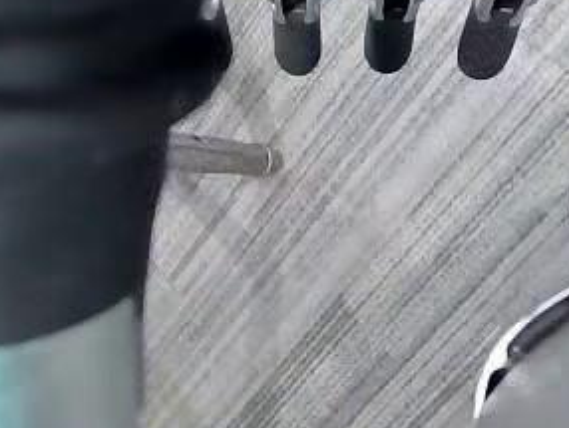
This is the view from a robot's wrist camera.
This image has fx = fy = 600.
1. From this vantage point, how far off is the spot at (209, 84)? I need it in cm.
6.4 centimetres
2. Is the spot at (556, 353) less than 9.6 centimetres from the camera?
Nope
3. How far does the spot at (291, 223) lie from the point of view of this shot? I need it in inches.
26.0 inches
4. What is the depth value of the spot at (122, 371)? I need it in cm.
7.7 centimetres
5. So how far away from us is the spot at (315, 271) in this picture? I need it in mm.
651 millimetres
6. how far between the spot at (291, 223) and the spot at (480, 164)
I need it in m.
0.209 metres
